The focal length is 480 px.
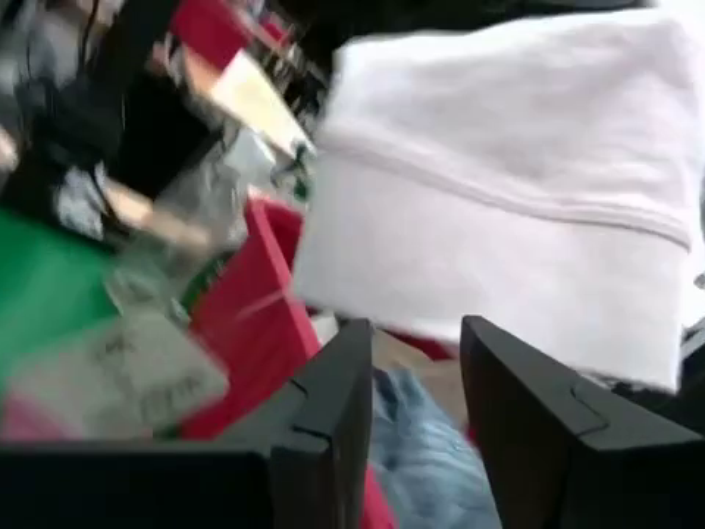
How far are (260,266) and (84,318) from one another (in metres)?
0.214

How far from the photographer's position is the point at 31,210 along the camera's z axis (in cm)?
56.0

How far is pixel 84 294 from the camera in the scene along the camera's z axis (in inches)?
21.14

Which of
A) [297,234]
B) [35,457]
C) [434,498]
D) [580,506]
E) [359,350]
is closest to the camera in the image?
[35,457]

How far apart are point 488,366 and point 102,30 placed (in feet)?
1.931

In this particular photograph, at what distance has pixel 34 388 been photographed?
1.235 ft

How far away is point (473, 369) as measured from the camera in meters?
0.092

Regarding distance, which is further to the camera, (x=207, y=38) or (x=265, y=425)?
(x=207, y=38)

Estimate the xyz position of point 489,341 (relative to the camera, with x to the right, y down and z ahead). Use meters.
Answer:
(0.026, 0.014, 0.088)

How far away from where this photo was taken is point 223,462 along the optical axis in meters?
0.035

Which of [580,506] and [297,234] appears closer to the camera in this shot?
[580,506]

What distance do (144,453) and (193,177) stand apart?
565 mm

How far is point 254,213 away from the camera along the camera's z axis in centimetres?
48.5

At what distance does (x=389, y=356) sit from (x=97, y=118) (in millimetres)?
452

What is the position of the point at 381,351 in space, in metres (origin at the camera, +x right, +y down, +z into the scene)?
(0.038, 0.115, 0.630)

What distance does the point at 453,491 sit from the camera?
0.476 meters

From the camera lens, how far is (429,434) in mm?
488
